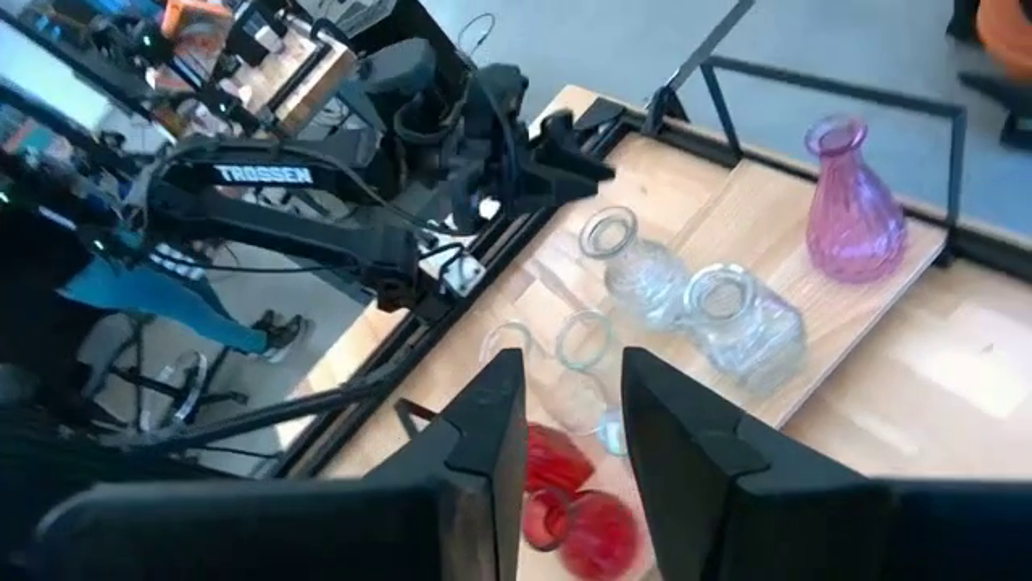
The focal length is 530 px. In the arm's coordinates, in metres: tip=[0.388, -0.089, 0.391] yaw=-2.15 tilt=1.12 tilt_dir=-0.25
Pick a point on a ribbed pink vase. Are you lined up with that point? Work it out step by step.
Ribbed pink vase: pixel (858, 223)
Spot straight below the gripper: below the picture
Offset right in the picture ≈ 0.101 m
Offset up in the picture ≈ 0.219 m
Picture right, in the arm's axes = (cos(yaw), sin(yaw)) = (cos(-2.15), sin(-2.15)) = (-0.547, -0.837)
Picture up, in the arm's axes = (-sin(yaw), cos(yaw)) = (0.837, -0.547)
Move = offset right × picture right + offset up × picture up = 0.101 × (-0.547, -0.837) + 0.219 × (0.837, -0.547) = (0.128, -0.204) m
New position = tip + move = (0.388, -0.089) + (0.128, -0.204) = (0.516, -0.293) m
Distance to move = √(0.128² + (-0.204)²) = 0.241 m
Lined up (within 0.02 m)? 0.241 ≥ 0.02, so no
